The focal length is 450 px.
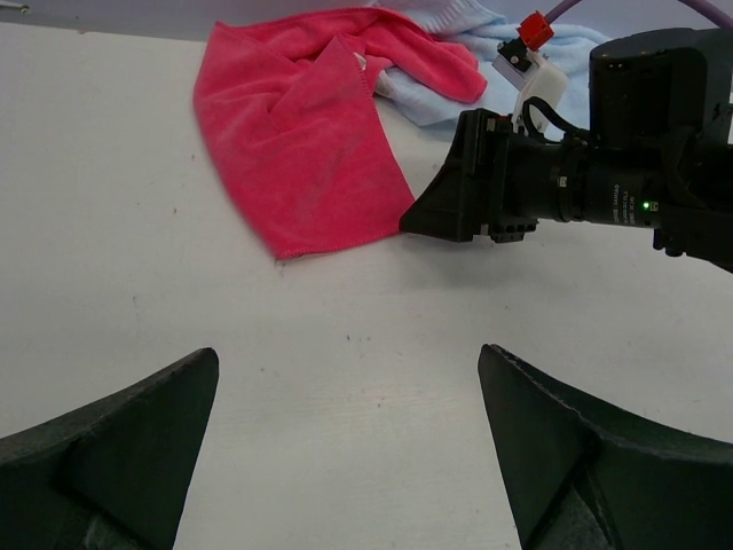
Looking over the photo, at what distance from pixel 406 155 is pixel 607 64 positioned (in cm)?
25.2

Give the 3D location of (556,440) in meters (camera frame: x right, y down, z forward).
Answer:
(0.037, 0.033, 0.091)

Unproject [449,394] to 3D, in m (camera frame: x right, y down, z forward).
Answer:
(0.066, 0.102, 0.391)

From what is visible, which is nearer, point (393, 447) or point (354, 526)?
point (354, 526)

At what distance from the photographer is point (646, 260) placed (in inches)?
19.34

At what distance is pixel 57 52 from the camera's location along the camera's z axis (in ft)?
1.51

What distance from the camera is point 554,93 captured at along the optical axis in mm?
346

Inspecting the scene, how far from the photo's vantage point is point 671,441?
7.3cm

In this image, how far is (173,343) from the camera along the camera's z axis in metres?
0.37

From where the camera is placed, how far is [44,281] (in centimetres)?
36.7

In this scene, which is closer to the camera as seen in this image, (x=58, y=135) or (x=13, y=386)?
(x=13, y=386)

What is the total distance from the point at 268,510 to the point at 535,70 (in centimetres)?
38.4

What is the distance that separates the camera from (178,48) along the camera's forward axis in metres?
0.49

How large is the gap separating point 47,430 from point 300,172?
1.228 feet

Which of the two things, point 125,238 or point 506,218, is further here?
point 125,238

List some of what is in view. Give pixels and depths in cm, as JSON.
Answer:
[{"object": "light blue towel", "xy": [502, 94], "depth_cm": 54.3}, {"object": "red-pink towel", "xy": [309, 138], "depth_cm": 44.7}]

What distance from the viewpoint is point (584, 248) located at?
48.2 cm

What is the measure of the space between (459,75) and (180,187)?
33.1 centimetres
